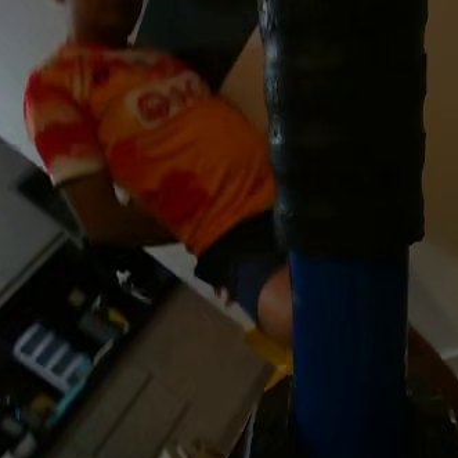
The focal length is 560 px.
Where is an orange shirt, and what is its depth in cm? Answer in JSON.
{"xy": [130, 112], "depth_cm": 102.8}
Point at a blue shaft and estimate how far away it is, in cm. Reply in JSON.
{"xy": [349, 303], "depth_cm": 7.1}
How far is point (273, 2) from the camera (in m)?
0.071
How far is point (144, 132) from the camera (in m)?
1.029
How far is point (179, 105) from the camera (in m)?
1.066
